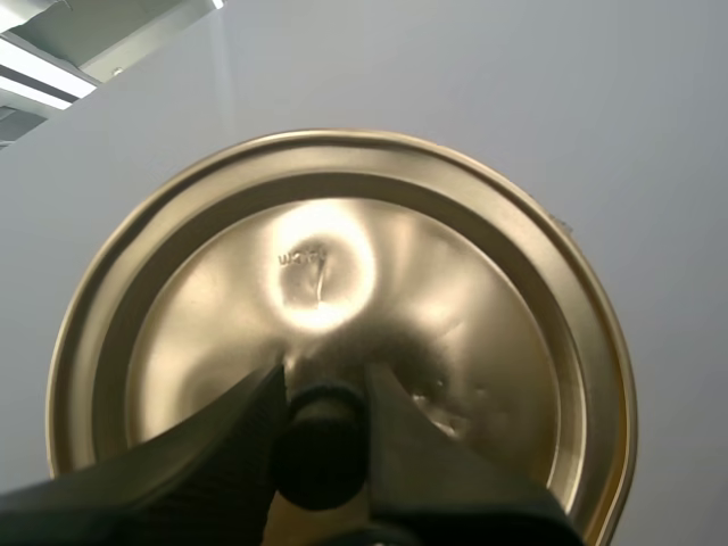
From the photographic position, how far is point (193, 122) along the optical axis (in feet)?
1.228

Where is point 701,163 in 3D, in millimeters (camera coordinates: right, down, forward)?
(276, -86, 365)

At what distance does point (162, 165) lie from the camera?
37.5cm

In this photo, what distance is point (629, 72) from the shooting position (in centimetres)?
36.8

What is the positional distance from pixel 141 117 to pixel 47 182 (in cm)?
9.9

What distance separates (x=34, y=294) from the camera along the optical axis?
14.95 inches

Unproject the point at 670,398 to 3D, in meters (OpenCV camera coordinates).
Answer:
(0.253, 0.111, 0.369)

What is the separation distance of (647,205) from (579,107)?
9.9 centimetres

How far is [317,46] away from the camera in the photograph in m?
0.373

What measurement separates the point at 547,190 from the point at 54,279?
0.427m

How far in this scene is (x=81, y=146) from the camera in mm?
376

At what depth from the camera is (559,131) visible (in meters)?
0.369

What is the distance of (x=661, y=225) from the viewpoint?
36.3cm

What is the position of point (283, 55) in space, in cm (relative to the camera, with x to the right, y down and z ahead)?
(-7.3, -17.9, 37.3)

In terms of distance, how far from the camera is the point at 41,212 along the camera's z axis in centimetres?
37.8

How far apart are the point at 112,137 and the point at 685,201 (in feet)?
1.590

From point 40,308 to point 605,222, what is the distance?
486mm

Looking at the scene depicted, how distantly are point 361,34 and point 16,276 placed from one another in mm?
362
